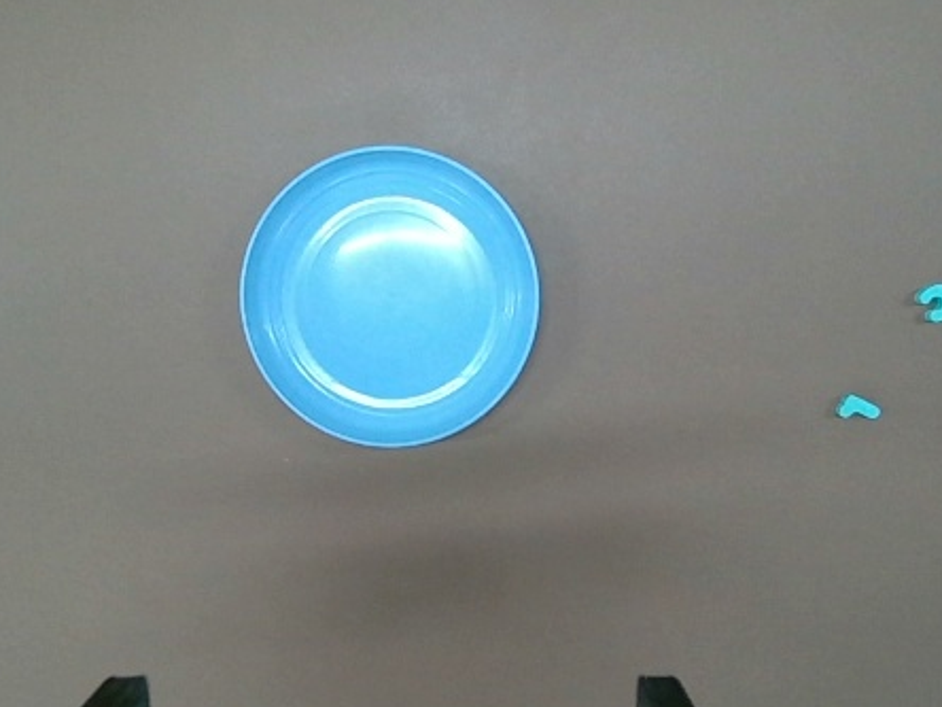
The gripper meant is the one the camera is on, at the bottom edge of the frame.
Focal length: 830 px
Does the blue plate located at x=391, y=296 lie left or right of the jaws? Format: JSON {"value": "left"}
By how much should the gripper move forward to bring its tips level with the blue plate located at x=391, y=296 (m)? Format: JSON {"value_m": 0.405}
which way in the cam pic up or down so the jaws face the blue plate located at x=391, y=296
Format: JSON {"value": "up"}
